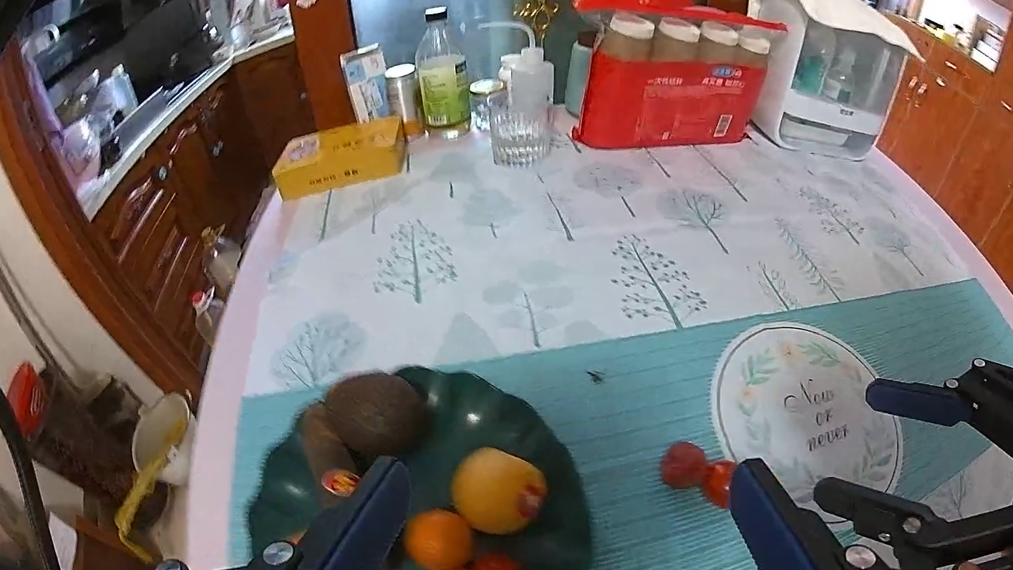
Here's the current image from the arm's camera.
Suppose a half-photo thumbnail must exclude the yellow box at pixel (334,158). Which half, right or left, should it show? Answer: right
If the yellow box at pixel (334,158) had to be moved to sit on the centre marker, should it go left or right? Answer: right
